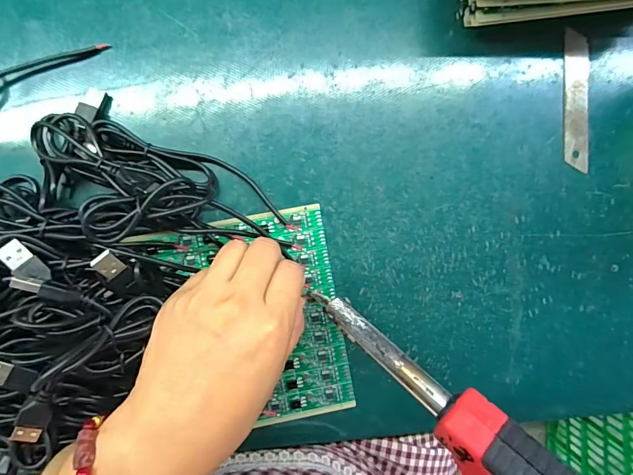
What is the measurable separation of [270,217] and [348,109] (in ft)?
0.30

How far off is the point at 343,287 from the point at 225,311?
0.335ft

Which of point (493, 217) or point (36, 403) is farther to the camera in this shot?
point (493, 217)

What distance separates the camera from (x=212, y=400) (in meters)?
0.18

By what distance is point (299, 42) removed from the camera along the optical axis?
26.6 cm

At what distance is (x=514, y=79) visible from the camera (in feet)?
0.90

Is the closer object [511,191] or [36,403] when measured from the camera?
[36,403]

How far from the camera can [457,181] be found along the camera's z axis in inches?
10.83

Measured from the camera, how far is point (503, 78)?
27.5 centimetres

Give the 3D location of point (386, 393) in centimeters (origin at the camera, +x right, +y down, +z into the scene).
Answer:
(4.9, 10.9, 27.0)

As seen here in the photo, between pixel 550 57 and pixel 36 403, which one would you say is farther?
pixel 550 57

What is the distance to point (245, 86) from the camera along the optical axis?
265 mm

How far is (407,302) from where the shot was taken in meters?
0.27

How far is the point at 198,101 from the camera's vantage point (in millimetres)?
263

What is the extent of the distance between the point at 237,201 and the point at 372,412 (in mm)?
174

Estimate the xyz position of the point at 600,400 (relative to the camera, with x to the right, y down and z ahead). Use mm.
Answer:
(205, 117, 280)

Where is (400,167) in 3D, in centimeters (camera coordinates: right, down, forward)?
(5.9, -5.0, 27.3)

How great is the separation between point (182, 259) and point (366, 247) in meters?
0.13

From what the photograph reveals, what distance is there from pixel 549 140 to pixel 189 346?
27.4cm

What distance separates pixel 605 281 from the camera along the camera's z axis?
281mm

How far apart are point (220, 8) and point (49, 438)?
283 millimetres
